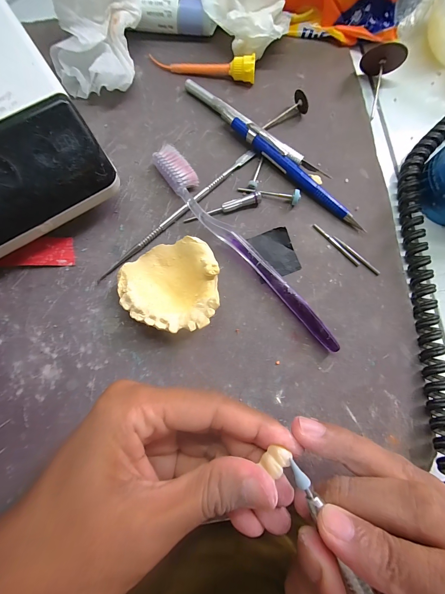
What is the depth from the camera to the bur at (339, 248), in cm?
18.9
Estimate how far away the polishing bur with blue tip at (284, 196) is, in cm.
19.1
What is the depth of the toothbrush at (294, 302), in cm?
18.0
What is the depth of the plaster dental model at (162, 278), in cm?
16.8
